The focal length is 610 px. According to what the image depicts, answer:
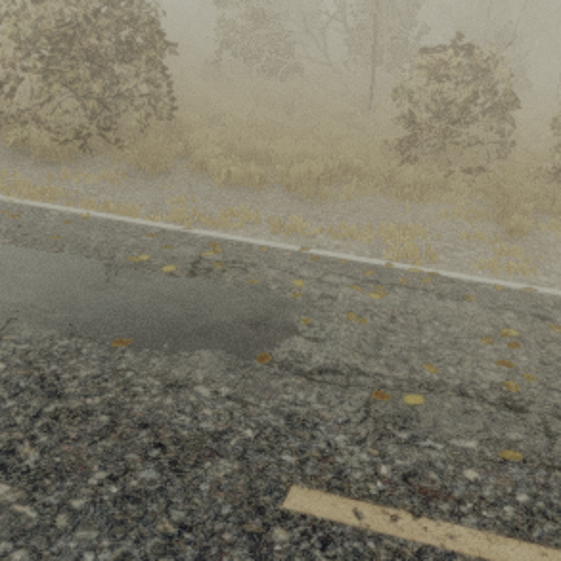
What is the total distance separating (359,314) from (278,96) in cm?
1039

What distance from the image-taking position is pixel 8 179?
30.9ft

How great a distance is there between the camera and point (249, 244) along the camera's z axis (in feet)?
23.0

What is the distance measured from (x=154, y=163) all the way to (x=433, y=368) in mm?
6458

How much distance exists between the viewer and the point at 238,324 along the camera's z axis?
17.2 feet

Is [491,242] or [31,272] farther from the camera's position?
[491,242]

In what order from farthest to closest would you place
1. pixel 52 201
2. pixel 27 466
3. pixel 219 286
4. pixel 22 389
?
1. pixel 52 201
2. pixel 219 286
3. pixel 22 389
4. pixel 27 466

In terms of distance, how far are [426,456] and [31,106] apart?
1009 cm

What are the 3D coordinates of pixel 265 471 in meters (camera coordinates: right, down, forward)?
(-0.06, 1.12, 3.65)

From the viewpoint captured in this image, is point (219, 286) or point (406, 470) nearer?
point (406, 470)

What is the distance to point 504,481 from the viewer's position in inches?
139

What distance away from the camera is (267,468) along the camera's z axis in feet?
12.1

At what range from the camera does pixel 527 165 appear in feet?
34.8

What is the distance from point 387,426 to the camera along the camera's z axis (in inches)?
158

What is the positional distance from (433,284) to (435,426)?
7.82ft

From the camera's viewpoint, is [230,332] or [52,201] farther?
[52,201]

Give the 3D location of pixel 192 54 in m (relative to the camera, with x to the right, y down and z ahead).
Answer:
(-2.81, -7.68, 21.24)

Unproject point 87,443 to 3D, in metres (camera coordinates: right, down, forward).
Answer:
(-1.12, 0.97, 3.91)

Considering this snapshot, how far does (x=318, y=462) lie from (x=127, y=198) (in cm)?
603

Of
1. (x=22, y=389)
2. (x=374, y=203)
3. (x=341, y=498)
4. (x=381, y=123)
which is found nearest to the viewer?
(x=341, y=498)

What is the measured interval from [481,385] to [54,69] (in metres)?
7.91

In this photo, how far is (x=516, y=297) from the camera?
5881 mm

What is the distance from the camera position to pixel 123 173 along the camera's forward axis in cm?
953
